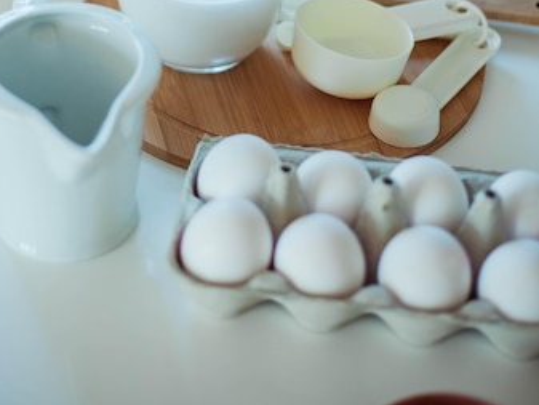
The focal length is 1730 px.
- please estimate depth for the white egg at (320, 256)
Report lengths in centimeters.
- 81.0 centimeters.
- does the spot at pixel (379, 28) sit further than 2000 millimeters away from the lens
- No.
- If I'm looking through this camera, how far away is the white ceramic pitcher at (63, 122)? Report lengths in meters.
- 0.906 meters.
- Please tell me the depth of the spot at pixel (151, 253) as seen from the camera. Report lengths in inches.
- 35.0 inches.
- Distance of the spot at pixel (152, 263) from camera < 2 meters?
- Yes.
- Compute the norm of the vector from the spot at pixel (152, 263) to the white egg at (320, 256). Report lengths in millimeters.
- 110 millimeters.
